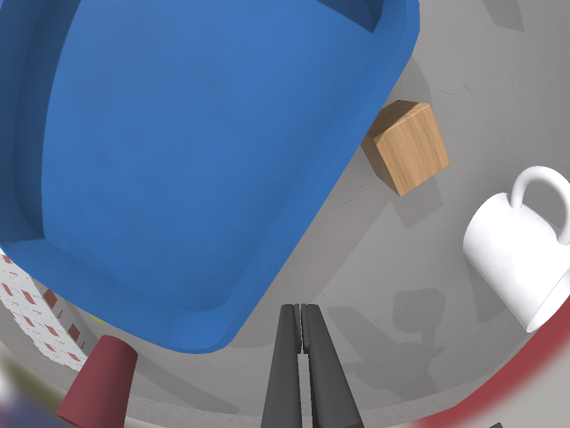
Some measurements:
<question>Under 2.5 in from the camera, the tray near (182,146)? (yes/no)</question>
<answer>No</answer>
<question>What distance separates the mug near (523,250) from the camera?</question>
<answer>3.9 in</answer>
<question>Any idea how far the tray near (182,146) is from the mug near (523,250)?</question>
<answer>8.0 in</answer>
